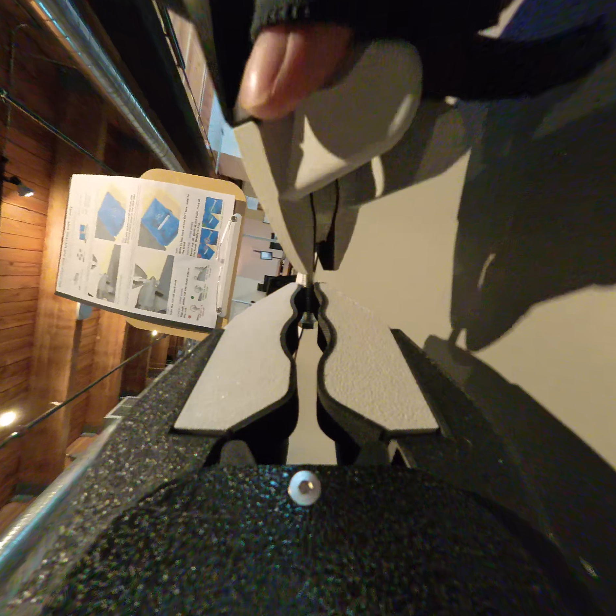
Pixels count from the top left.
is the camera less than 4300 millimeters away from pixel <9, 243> yes
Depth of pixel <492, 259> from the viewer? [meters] about 0.121 meters
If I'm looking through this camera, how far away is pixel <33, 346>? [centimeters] about 289.0 centimeters
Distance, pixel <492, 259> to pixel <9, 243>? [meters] about 3.685 meters
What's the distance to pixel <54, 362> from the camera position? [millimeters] about 2960 millimeters
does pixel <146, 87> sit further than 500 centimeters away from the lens no
